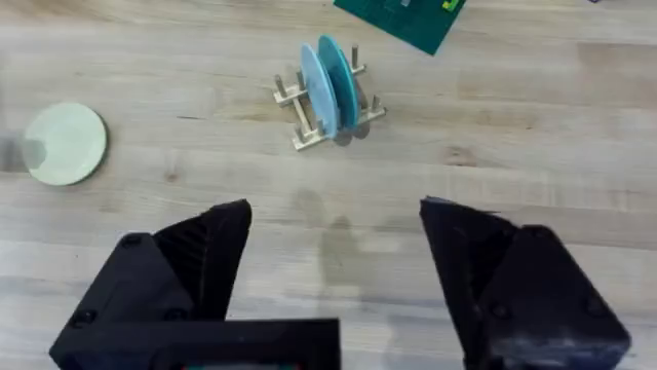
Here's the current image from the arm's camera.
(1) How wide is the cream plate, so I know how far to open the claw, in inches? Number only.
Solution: 5.0
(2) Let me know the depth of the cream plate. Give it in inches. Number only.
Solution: 20.1
